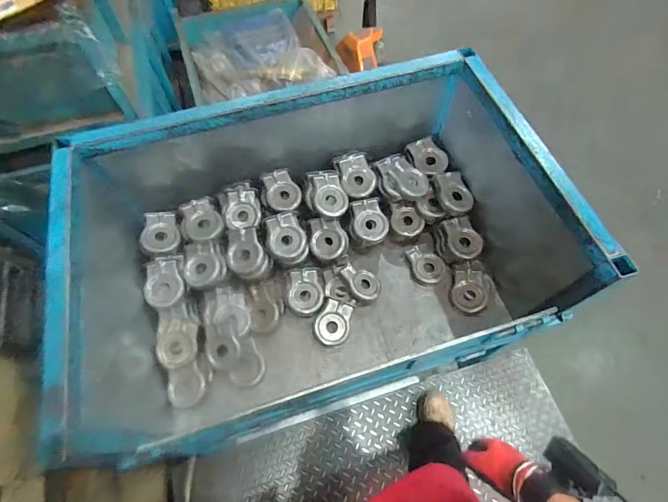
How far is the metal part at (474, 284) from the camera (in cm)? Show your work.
Edge pixels: (472, 261), (472, 314)
Actual size ~ 15.2 cm
Apparent size = 314 - 261 = 53 px
Focal length ~ 370 px
Depth = focal length * actual size / apparent size = 370 * 15.2 / 53 = 106.1 cm
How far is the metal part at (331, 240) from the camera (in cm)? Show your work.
Edge pixels: (327, 218), (327, 262)
Actual size ~ 12.4 cm
Apparent size = 262 - 218 = 44 px
Depth = focal length * actual size / apparent size = 370 * 12.4 / 44 = 104.3 cm
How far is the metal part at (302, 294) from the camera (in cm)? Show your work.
Edge pixels: (306, 267), (306, 317)
Actual size ~ 13.7 cm
Apparent size = 317 - 267 = 50 px
Depth = focal length * actual size / apparent size = 370 * 13.7 / 50 = 101.4 cm
